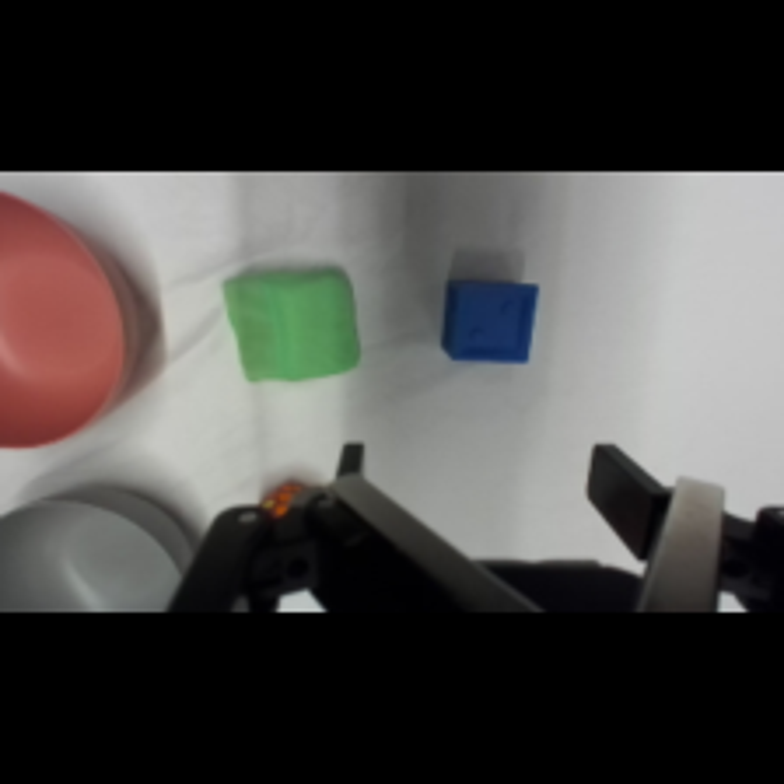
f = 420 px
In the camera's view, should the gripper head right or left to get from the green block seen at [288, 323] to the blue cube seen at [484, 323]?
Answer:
right
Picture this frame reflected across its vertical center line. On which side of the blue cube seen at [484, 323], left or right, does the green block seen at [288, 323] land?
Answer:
right
